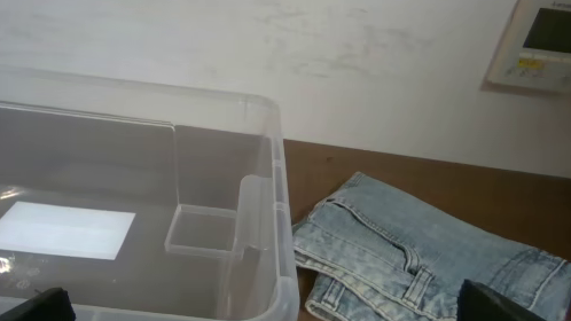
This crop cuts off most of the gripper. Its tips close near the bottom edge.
Q1. How big is the sideways gap from the hand to the denim at 394,253, and which way in m?
A1. 0.135 right

Q2. Looking at the image, how far left or right of the fingertips is the container at 91,185 in m?
A2. 0.176 left

Q3. how much further does the gripper need to advance to be level with the container at 91,185
Use m. Digits only.
A3. 0.291

